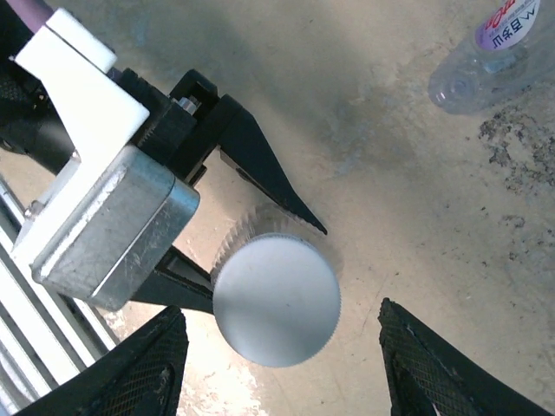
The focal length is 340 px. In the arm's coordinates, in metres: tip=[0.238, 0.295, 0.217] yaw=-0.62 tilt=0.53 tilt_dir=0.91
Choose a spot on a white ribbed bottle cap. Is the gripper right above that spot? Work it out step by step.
White ribbed bottle cap: pixel (275, 301)
Where the gripper would land: (282, 321)
Offset right in the image ≈ -0.002 m
Offset up in the image ≈ 0.007 m
Image right, in the arm's axes = (cos(yaw), sin(yaw)) = (cos(-0.62), sin(-0.62)) = (0.814, -0.581)
Image up, in the arm's axes = (-sin(yaw), cos(yaw)) = (0.581, 0.814)
Move = offset right × image right + offset up × image up = -0.002 × (0.814, -0.581) + 0.007 × (0.581, 0.814) = (0.002, 0.007) m
Goal = tip + move = (0.238, 0.295) + (0.002, 0.007) = (0.240, 0.302) m
Distance to move = √(0.002² + 0.007²) = 0.007 m
Lined up (within 0.02 m)? 0.007 < 0.02, so yes
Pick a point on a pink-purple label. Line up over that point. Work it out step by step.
Pink-purple label: pixel (489, 48)
Where the gripper would land: (282, 321)
Offset right in the image ≈ 0.133 m
Offset up in the image ≈ 0.137 m
Image right, in the arm's axes = (cos(yaw), sin(yaw)) = (cos(-0.62), sin(-0.62)) = (0.814, -0.581)
Image up, in the arm's axes = (-sin(yaw), cos(yaw)) = (0.581, 0.814)
Move = offset right × image right + offset up × image up = 0.133 × (0.814, -0.581) + 0.137 × (0.581, 0.814) = (0.188, 0.034) m
Goal = tip + move = (0.238, 0.295) + (0.188, 0.034) = (0.426, 0.329) m
Distance to move = √(0.188² + 0.034²) = 0.191 m
Lined up before moving (within 0.02 m)? 0.191 ≥ 0.02, so no
